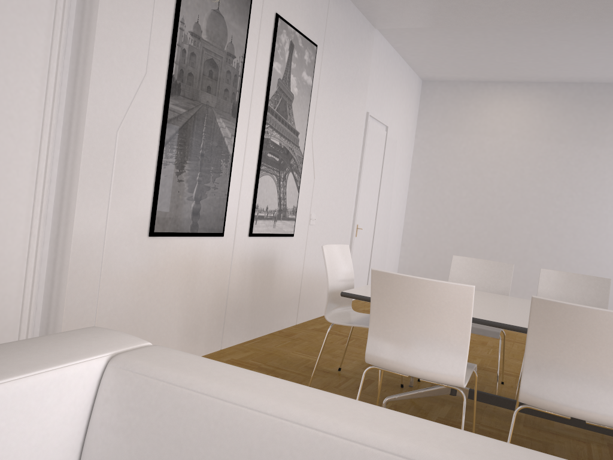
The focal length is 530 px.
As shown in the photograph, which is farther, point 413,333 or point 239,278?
point 239,278

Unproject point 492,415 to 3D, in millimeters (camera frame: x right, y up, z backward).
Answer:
(1186, -1253, -3376)

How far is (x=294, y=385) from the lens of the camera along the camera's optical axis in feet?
3.15

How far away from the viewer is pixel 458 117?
8642 mm

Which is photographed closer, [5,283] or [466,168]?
[5,283]

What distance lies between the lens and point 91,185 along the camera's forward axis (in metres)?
2.77

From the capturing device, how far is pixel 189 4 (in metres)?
3.25

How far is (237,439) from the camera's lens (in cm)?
86

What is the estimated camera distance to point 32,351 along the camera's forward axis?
97 cm

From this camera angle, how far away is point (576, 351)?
215 cm

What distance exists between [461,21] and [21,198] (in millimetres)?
4732

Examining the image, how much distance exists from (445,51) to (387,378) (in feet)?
16.3

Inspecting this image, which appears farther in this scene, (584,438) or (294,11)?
(294,11)

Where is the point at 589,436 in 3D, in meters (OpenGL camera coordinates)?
(1.72, -1.32, -3.22)

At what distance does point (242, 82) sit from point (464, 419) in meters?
2.68

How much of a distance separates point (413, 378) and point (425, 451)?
3362 mm

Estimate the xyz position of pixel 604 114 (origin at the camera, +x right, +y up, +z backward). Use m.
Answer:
(4.35, 1.53, -7.75)

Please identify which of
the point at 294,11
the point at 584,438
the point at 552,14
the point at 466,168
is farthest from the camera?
the point at 466,168

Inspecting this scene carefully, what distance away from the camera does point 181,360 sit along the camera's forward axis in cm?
103

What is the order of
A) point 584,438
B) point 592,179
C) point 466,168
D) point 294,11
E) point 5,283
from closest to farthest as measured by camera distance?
point 5,283, point 584,438, point 294,11, point 592,179, point 466,168

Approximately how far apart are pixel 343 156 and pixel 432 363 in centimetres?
365

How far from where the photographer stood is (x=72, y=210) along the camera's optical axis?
271 cm

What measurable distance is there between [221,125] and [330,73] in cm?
193
